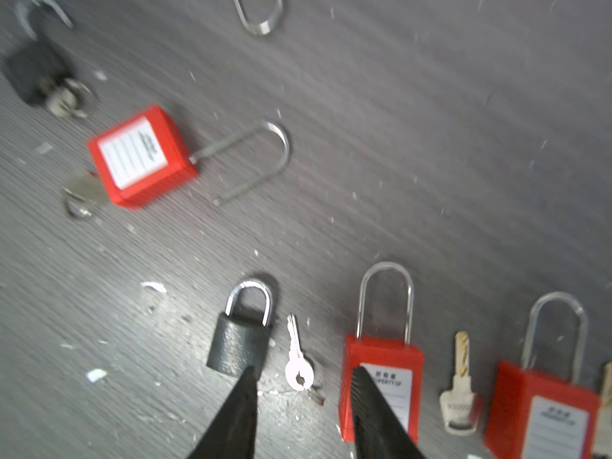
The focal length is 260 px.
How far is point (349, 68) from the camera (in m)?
0.16
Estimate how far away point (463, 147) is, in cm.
15.9
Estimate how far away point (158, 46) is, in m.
0.17
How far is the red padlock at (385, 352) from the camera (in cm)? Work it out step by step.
Physical size ≈ 4.0 cm
Opposite edges: (344, 349), (423, 356)
Size in the image = sqrt((423 - 344)^2 + (356 - 349)^2) = 79 px
Depth = focal length * physical size / size in the image = 260 * 4.0 / 79 = 13.2 cm
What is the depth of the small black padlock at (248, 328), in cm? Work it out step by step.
Physical size ≈ 3.0 cm
Opposite edges: (218, 320), (270, 334)
Size in the image = sqrt((270 - 218)^2 + (334 - 320)^2) = 54 px
Depth = focal length * physical size / size in the image = 260 * 3.0 / 54 = 14.4 cm
